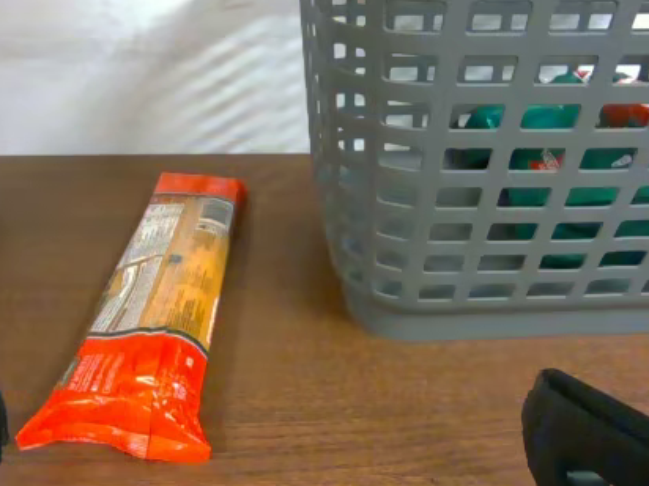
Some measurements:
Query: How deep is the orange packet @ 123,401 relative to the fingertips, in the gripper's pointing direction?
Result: Estimated 12.5cm.
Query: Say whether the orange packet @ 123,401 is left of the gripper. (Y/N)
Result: Y.
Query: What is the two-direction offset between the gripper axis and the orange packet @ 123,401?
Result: Go 7.8cm to the left and 12.7cm down.
